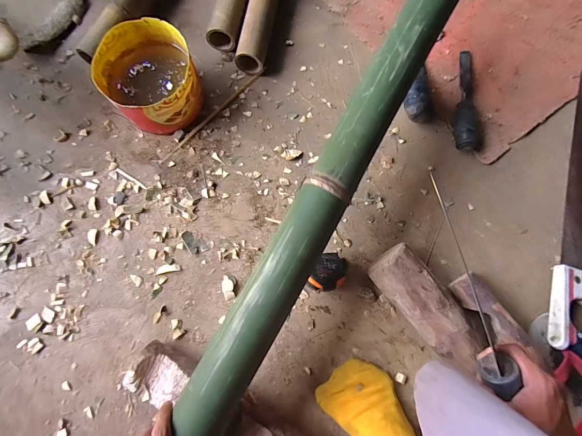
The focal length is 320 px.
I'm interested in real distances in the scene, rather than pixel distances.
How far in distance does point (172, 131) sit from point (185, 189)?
107mm

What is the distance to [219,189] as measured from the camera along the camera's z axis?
54.3 centimetres

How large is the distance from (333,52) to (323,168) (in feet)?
1.031

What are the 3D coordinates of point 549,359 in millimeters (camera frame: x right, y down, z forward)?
(384, 211, 477)

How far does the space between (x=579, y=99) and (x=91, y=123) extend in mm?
856

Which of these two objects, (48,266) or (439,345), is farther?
(48,266)

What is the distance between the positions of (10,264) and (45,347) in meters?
0.140

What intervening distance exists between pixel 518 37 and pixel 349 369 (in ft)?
2.148

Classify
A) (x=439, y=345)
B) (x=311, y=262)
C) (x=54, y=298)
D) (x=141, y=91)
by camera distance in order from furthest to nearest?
1. (x=141, y=91)
2. (x=54, y=298)
3. (x=439, y=345)
4. (x=311, y=262)

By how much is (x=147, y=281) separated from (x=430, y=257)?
1.498 feet

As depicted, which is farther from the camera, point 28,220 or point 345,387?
point 28,220

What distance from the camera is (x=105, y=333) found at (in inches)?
19.45

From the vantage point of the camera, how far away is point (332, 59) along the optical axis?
59.6 cm

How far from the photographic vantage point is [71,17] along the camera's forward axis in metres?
0.581

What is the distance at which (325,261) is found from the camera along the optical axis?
1.608 ft

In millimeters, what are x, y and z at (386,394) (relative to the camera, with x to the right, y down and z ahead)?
(137, 252, 457)

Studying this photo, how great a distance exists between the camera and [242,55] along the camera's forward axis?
0.539m

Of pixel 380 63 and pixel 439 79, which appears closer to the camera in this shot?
pixel 380 63

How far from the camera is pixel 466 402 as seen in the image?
0.261 m

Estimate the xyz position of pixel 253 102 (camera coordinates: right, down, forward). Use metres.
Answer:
(-0.067, -0.206, 0.571)

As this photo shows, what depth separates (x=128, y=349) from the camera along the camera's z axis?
492 millimetres

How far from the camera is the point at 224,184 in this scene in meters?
0.545

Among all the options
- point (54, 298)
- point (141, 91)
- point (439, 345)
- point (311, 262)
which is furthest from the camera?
point (141, 91)
